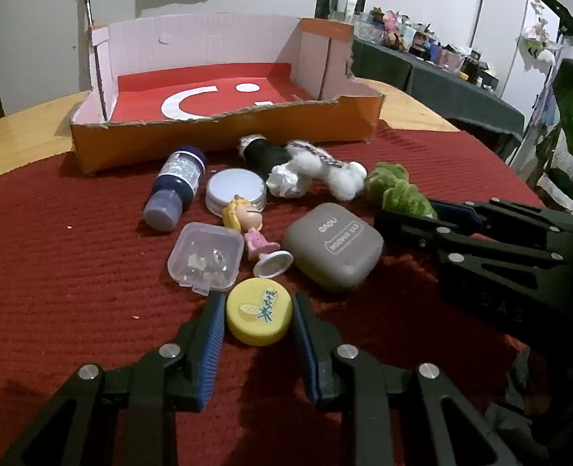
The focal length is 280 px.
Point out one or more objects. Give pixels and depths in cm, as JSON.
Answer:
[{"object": "yellow cap", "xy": [259, 312], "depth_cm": 11.1}, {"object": "cardboard box", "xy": [225, 142], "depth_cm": 19.8}, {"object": "red cloth", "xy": [32, 259], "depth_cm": 11.6}]

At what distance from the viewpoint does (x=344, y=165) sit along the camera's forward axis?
0.174 meters

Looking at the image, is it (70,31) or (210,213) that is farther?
(70,31)

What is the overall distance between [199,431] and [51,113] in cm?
44.0

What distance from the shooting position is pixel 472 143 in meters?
0.370

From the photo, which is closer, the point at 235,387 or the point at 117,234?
the point at 235,387

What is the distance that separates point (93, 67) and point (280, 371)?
1.003 ft

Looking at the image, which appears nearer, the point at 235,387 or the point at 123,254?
the point at 235,387

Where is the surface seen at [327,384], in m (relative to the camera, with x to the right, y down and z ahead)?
(0.012, 0.042, 0.068)

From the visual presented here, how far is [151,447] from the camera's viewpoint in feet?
0.129

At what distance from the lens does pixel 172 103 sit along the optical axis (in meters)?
0.277

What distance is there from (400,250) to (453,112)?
1209 millimetres

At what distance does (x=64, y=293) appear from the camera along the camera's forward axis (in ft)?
0.359

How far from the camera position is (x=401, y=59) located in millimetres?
818

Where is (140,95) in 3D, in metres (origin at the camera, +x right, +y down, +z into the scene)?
(-0.188, -0.183, 0.294)

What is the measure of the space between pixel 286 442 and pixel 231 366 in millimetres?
41

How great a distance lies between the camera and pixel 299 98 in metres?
0.327

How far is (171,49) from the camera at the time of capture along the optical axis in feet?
0.941
